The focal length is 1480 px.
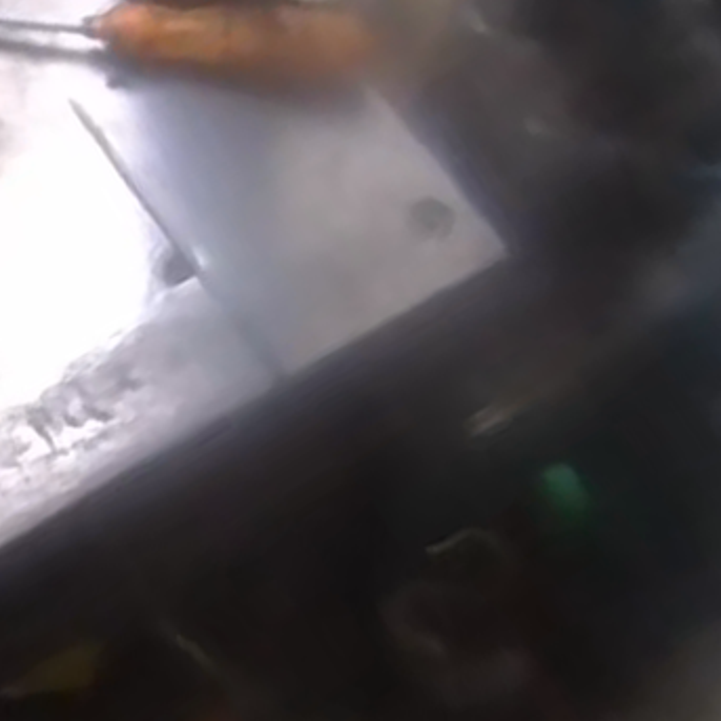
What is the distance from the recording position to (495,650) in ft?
2.790

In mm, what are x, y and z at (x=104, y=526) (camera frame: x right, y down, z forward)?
(-136, 86, 799)

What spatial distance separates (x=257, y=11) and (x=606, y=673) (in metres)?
0.439

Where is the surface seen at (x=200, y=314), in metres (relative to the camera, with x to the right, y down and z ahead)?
(-0.062, -0.018, 0.572)

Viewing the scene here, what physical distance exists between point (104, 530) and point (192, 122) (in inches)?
10.75

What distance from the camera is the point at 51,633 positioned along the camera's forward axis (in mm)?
806

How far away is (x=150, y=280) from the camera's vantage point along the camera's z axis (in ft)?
1.884

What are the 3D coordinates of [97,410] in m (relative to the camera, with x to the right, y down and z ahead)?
(-0.097, 0.018, 0.549)

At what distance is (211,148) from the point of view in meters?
0.611

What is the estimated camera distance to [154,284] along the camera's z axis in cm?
57.4

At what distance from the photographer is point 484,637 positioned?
0.847 meters

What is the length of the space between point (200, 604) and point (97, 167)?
303mm

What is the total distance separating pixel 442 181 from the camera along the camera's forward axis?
60.3cm

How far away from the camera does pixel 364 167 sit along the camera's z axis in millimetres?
607

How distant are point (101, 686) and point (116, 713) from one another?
0.016m

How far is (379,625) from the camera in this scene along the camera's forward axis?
84.3cm
